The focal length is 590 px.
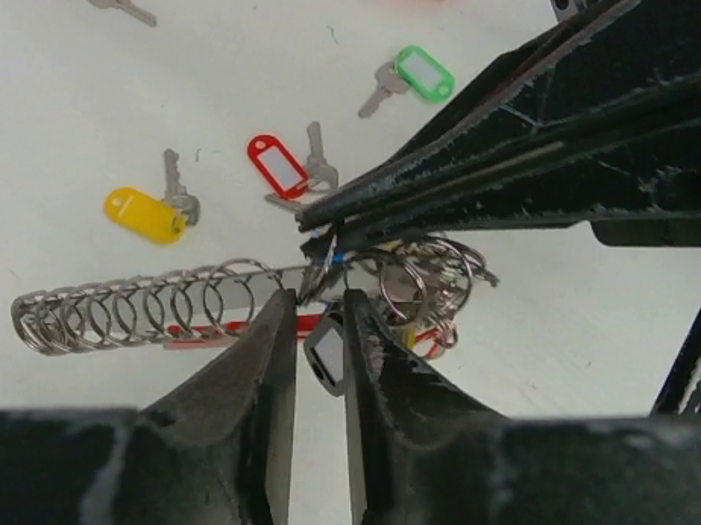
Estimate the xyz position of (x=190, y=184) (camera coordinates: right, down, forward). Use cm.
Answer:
(-9.6, -4.7, 34.9)

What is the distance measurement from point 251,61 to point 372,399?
0.35 metres

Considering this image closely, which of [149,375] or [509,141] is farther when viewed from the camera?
[149,375]

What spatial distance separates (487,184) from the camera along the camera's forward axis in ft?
0.38

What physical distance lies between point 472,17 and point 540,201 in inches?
14.85

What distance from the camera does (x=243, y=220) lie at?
13.71 inches

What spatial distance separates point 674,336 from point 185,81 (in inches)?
13.84

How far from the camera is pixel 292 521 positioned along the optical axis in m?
0.30

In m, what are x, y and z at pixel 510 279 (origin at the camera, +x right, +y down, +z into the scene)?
(0.099, 0.010, 0.372)

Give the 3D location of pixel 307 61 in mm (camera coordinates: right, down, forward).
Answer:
(-30, -138, 398)

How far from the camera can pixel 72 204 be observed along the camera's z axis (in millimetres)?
330

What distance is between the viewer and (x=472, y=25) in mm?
441

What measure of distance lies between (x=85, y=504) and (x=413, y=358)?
73 millimetres

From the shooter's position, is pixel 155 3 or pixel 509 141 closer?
pixel 509 141

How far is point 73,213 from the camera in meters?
0.33

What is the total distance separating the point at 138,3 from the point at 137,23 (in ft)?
0.06

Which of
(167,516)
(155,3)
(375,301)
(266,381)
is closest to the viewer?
(167,516)

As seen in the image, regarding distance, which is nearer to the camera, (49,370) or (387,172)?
(387,172)

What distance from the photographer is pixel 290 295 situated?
140 millimetres

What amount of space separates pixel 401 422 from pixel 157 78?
35.1 cm

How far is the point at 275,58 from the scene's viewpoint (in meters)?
0.39

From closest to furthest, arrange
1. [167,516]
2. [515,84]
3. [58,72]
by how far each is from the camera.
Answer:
[167,516] → [515,84] → [58,72]

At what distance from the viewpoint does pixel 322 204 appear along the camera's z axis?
13.4cm
